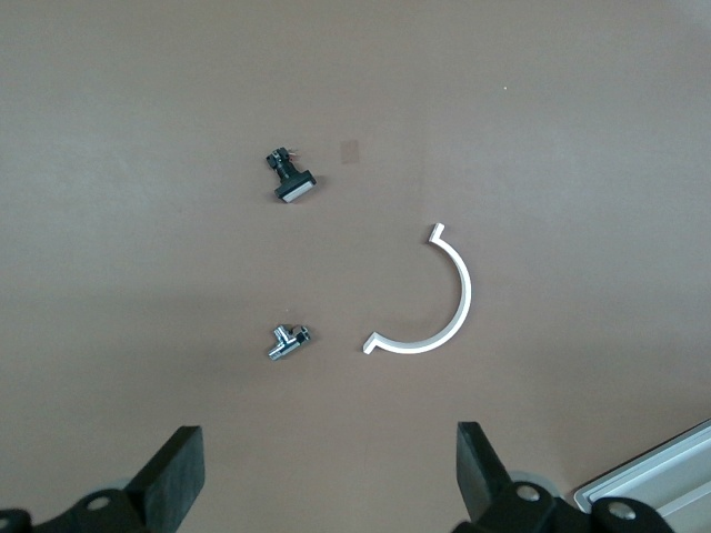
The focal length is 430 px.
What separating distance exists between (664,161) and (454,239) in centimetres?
29.1

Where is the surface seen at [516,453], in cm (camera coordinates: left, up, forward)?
(-22.0, -25.6, 59.9)

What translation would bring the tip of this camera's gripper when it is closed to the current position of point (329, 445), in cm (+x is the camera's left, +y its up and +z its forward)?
(3.1, -18.1, 43.5)

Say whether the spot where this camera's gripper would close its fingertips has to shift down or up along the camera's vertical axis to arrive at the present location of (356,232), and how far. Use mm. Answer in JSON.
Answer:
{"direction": "up", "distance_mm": 113}

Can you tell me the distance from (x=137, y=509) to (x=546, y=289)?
560 mm

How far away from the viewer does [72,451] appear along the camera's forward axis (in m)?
0.60

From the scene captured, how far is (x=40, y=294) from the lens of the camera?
57.7 centimetres

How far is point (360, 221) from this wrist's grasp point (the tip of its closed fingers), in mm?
422

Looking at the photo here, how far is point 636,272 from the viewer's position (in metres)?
0.57

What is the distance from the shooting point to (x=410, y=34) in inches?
21.34

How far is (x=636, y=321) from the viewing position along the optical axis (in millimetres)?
579

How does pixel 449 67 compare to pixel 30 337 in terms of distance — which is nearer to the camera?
pixel 449 67

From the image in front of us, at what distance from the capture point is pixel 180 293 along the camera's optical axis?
0.58 meters

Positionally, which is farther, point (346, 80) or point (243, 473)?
point (243, 473)

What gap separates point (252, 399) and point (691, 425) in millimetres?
609

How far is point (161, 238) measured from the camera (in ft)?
1.87

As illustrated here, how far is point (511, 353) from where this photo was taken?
1.918 ft

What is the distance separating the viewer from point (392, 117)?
1.813ft

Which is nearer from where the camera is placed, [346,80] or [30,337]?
[346,80]

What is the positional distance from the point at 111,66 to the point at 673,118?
0.73 meters

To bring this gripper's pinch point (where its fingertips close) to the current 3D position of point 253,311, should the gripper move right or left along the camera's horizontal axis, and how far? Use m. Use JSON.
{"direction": "left", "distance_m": 0.131}

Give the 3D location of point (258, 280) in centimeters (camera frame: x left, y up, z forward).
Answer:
(13.4, -1.2, 57.5)

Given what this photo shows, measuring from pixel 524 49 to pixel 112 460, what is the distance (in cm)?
78.5

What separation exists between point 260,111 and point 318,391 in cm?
37.9

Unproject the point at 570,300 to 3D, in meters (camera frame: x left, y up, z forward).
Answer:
(-0.285, -0.039, 0.577)
